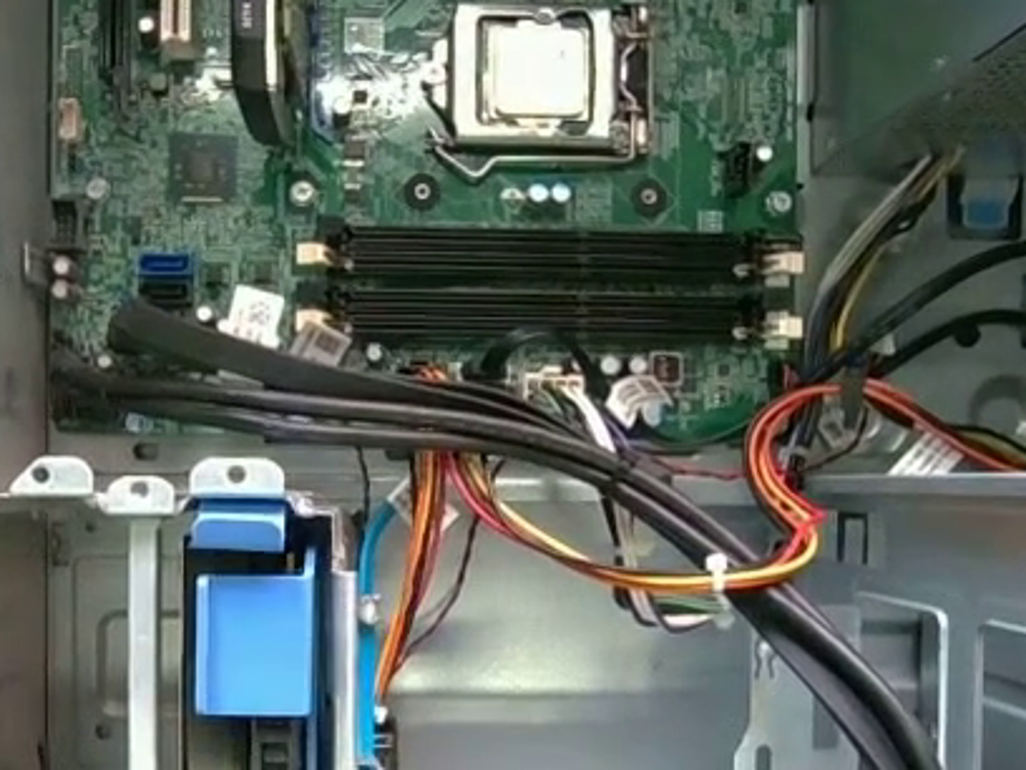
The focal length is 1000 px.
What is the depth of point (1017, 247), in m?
0.298
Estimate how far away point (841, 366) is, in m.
0.318
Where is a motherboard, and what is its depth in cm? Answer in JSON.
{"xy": [453, 129], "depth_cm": 32.2}
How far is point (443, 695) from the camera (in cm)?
34.5
